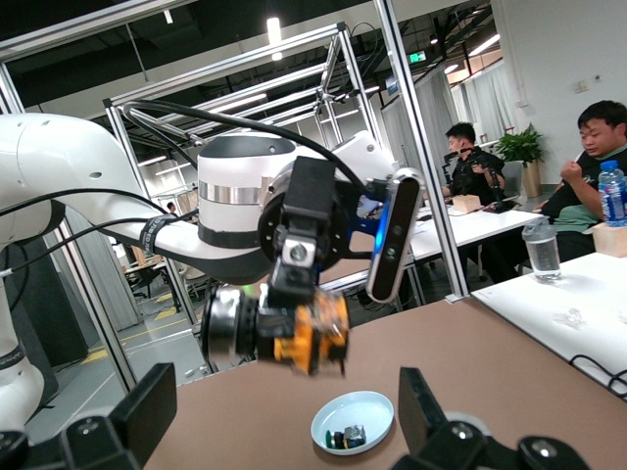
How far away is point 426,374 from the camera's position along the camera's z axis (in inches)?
36.37

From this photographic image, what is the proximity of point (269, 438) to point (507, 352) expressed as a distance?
1.963 ft

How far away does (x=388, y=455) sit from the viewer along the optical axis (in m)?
0.707

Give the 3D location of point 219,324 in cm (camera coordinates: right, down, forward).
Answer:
(-7.5, 6.9, 29.8)

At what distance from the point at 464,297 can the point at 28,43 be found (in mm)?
1586

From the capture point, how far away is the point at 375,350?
111.9 centimetres

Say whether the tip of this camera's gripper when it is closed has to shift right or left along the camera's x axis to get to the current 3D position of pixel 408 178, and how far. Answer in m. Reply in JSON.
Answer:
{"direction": "right", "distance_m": 0.086}

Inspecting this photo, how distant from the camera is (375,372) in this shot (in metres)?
1.001

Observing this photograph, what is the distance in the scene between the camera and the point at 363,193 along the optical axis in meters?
0.324

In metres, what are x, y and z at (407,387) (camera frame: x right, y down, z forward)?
(0.032, 0.053, 0.133)

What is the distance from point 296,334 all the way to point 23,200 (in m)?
0.364

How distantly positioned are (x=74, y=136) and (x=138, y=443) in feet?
1.368

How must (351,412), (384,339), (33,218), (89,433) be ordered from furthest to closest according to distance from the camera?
(384,339) > (351,412) > (33,218) > (89,433)

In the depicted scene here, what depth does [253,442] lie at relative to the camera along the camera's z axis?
2.849ft

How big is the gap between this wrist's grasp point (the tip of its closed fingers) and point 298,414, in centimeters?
84.4

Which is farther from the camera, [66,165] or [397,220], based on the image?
[66,165]

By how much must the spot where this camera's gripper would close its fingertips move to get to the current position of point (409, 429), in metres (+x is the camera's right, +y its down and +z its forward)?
(0.043, 0.007, -0.034)

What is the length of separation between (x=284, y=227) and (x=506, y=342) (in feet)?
2.835

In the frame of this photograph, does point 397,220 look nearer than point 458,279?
Yes

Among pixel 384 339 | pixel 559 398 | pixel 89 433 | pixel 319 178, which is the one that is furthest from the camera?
pixel 384 339

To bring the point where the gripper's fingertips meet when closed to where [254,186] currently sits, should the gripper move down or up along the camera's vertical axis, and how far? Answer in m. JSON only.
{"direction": "up", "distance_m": 0.106}

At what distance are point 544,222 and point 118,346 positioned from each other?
56.05 inches

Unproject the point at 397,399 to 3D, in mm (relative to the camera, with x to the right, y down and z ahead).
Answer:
(186, 373, 865)

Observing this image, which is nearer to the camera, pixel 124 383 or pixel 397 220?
pixel 397 220

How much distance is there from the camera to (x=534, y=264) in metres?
1.215

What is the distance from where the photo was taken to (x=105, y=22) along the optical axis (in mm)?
1169

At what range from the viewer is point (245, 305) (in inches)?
11.97
